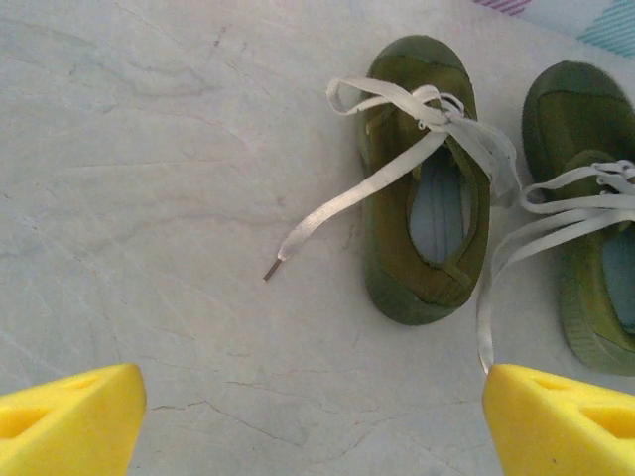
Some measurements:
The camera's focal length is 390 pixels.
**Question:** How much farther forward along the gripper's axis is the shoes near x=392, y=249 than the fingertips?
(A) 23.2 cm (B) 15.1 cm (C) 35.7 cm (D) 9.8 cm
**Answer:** B

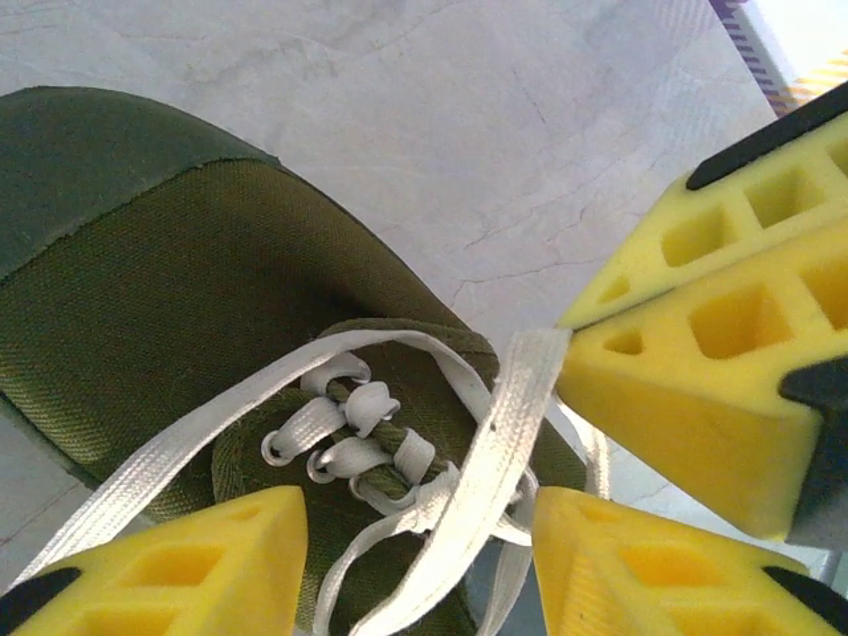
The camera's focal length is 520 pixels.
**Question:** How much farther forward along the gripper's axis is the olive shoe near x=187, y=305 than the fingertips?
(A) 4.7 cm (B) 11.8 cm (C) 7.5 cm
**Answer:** A

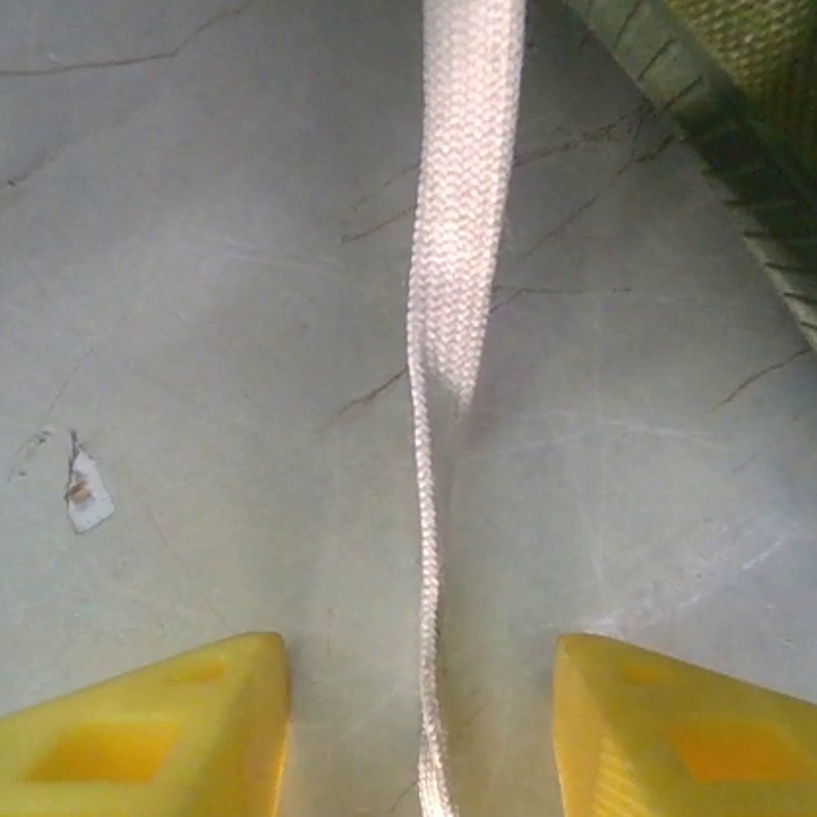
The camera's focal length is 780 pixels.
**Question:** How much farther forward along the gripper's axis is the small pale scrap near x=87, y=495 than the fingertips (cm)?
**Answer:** 0.9 cm.

